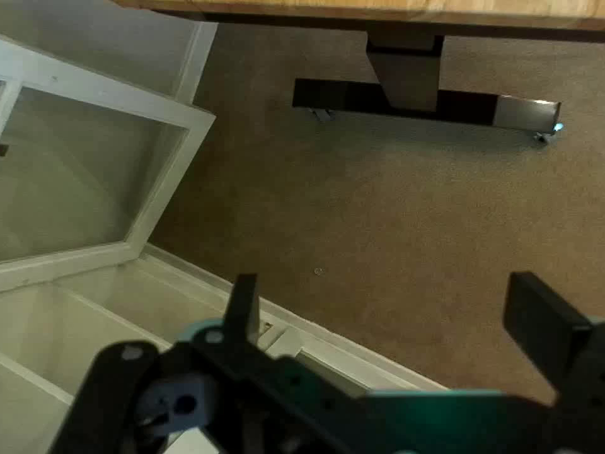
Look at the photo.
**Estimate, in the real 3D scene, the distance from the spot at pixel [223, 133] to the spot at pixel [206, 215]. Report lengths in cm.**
A string stretched from the spot at pixel [223, 133] to the spot at pixel [206, 215] would measure 21 cm.

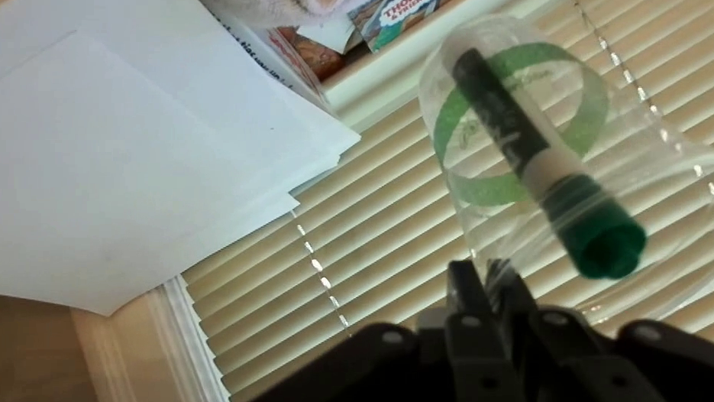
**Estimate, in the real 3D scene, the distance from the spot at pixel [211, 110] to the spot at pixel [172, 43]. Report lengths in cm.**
A string stretched from the spot at pixel [211, 110] to the spot at pixel [172, 43] would measure 7 cm.

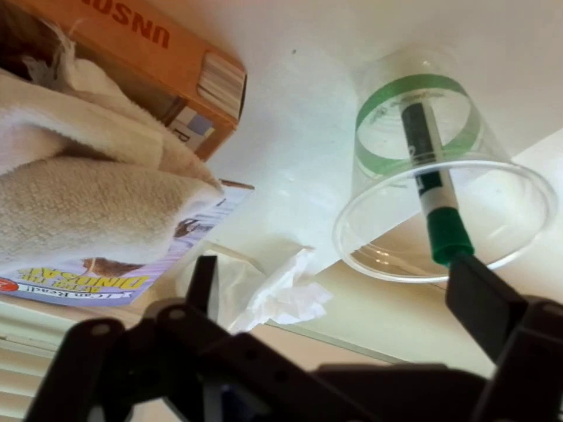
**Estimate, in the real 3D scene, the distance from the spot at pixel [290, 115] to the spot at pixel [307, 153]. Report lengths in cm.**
A string stretched from the spot at pixel [290, 115] to the spot at pixel [307, 153] would measure 4 cm.

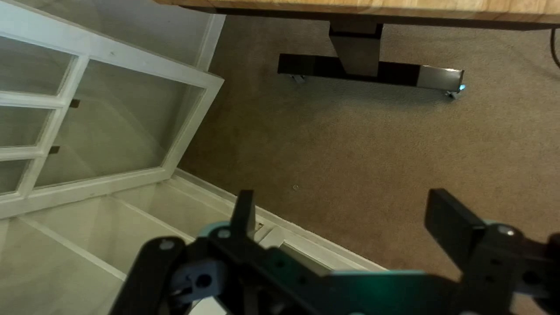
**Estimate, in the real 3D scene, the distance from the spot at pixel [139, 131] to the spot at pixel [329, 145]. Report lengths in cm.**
A string stretched from the spot at pixel [139, 131] to the spot at pixel [329, 145] would measure 58 cm.

